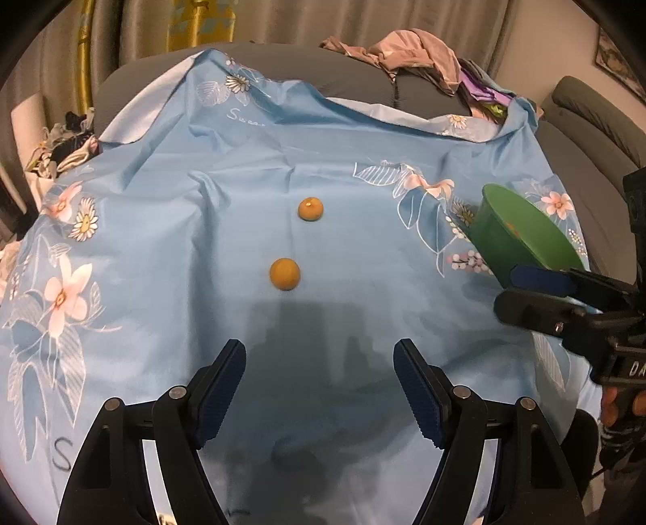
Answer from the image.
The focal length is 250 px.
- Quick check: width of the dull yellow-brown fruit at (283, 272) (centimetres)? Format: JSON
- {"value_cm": 2.5}
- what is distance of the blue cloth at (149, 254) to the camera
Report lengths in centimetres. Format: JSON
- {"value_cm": 19.7}
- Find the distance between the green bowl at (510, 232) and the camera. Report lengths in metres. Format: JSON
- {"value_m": 0.200}
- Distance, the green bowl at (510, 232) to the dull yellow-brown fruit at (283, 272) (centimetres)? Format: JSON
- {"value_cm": 22.8}
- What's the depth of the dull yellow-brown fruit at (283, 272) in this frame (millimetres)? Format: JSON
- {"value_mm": 196}
